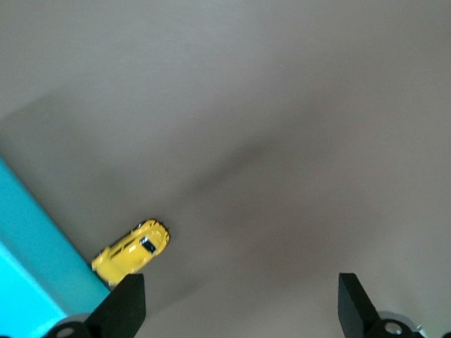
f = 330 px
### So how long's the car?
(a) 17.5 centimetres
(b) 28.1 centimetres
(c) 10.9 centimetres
c

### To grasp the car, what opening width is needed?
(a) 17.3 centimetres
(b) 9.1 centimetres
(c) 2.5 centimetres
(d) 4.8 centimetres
d

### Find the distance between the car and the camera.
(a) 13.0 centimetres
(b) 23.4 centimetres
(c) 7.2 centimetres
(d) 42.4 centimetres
d

